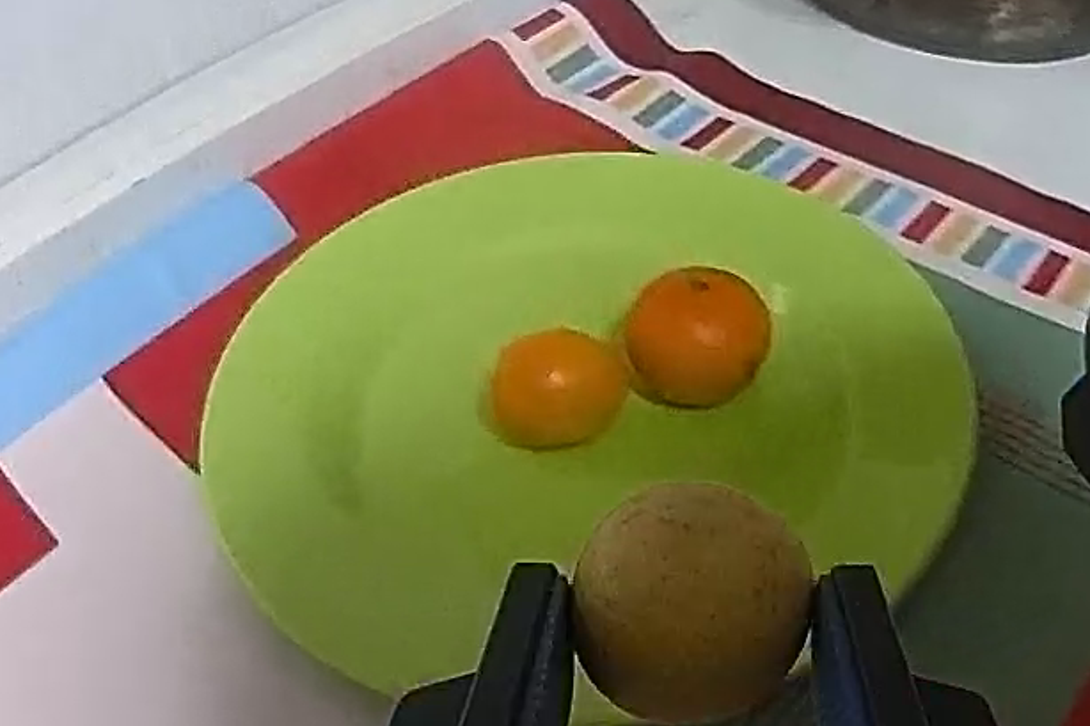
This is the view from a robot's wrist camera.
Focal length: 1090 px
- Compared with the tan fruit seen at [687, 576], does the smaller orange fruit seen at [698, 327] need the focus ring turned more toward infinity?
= yes
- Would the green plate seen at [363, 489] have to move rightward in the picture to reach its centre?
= yes
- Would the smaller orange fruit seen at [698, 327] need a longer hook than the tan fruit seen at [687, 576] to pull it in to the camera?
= yes
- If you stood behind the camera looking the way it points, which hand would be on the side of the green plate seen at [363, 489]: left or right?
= left
